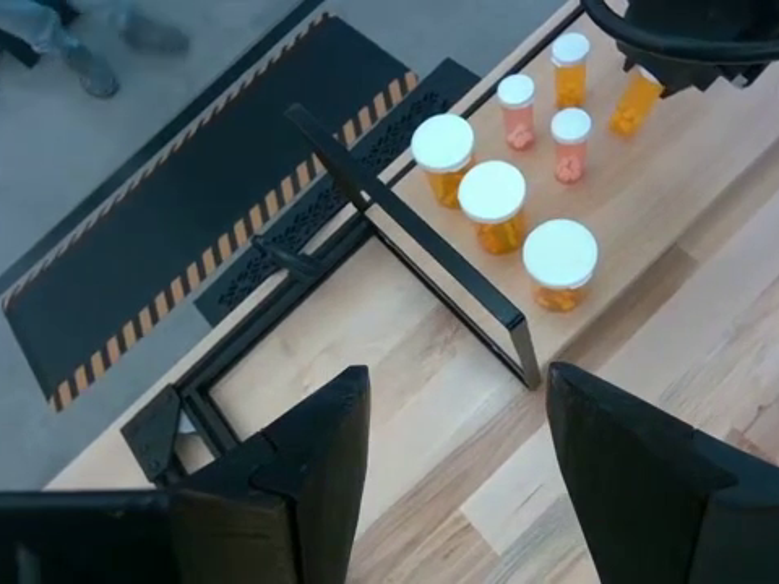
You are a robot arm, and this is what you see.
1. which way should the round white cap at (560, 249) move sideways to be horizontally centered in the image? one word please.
left
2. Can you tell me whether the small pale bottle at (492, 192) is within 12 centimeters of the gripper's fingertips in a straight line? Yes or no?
no
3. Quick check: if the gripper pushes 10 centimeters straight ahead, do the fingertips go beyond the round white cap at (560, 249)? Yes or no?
no
